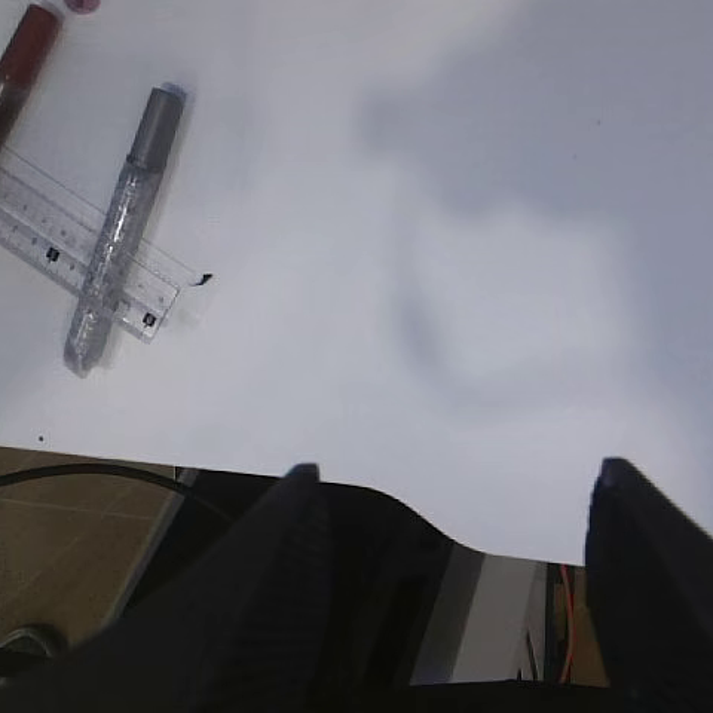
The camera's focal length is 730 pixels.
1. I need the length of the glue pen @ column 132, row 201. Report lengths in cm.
13.0 centimeters
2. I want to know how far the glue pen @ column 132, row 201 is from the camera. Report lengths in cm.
30.6 centimeters
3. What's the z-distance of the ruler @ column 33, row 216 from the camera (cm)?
31.9 centimeters
